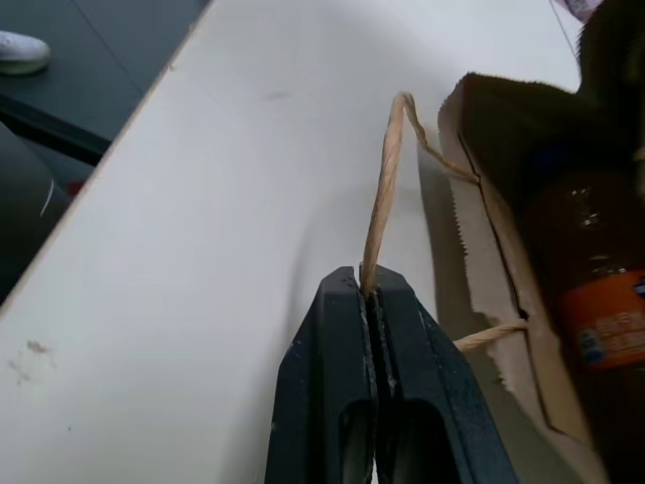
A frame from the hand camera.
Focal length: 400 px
Compared with the spot at pixel (367, 383), is the spot at pixel (279, 272) farther from the camera? Answer yes or no.
=> Yes
is the camera less than 0.05 metres away from the spot at pixel (366, 318)
Answer yes or no.
=> No
Report the depth value at the spot at pixel (151, 262).
=> 0.122 metres
Please report the distance between the lens and the spot at pixel (387, 336).
=> 0.069 metres
how far is the spot at pixel (367, 383) from the spot at pixel (507, 222) in real life
=> 0.124 metres
Seen from the camera, which is farther off, the spot at pixel (507, 222) or the spot at pixel (63, 219)?
=> The spot at pixel (507, 222)
